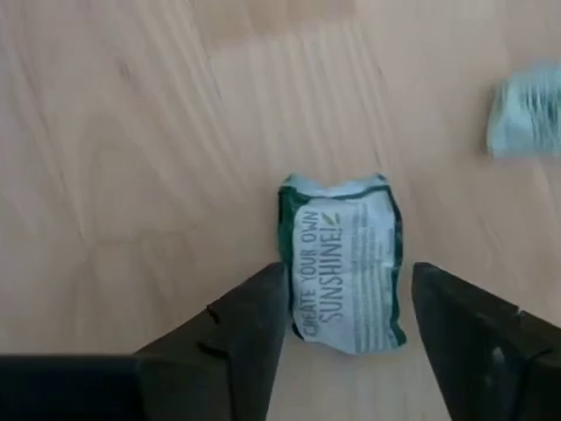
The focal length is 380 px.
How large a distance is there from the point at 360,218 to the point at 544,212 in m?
0.06

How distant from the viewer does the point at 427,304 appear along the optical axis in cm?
9.2

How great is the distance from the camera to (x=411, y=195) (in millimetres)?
102

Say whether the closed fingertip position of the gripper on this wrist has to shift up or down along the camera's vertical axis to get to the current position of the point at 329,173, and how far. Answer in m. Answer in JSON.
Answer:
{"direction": "up", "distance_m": 0.029}

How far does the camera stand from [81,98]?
0.09m

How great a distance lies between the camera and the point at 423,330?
0.313 feet

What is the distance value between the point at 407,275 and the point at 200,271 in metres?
0.06

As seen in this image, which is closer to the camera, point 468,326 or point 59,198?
point 468,326

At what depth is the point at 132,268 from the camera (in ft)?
0.31

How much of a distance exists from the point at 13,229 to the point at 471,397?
10.7cm

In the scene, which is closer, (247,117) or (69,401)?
(69,401)

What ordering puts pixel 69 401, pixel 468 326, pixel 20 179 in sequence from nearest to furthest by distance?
pixel 69 401 < pixel 468 326 < pixel 20 179

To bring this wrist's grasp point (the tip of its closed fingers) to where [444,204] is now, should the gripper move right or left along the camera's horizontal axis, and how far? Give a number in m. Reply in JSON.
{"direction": "right", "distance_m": 0.027}

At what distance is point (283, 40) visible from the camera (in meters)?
0.10

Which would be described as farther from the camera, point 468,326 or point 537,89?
point 537,89

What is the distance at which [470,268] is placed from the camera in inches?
4.10

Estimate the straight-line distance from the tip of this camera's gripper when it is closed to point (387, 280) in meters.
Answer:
0.01

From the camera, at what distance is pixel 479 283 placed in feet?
0.34

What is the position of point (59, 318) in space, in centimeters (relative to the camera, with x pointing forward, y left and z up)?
(9.4, 5.3, -2.6)

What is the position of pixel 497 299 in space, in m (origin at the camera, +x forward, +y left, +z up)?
(0.076, -0.046, -0.019)

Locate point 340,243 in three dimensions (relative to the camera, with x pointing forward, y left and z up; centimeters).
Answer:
(9.6, -1.5, -0.8)

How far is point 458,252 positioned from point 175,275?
77 mm

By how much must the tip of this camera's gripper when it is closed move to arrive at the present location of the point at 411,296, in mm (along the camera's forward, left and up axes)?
(-3, -18, -5)

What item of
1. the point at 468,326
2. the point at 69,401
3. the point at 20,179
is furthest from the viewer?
the point at 20,179

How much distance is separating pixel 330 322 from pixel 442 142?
58mm

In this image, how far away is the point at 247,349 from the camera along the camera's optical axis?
6.9cm
